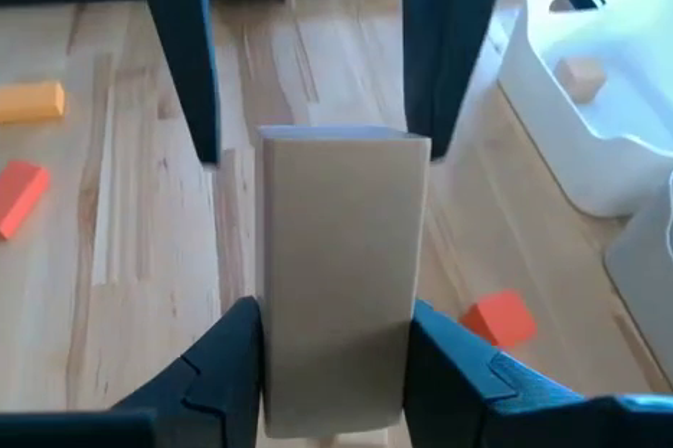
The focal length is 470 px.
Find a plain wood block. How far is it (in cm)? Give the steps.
Position in the image: (337, 271)
Edges: (264, 281), (415, 281)
Span in the image = 415 - 264 = 151 px
Physical span ≈ 2.8 cm
Depth = focal length × physical span / span in the image = 470 × 2.8 / 151 = 8.7 cm
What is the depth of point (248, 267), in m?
0.33
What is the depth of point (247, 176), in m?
0.38
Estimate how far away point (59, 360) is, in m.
0.29
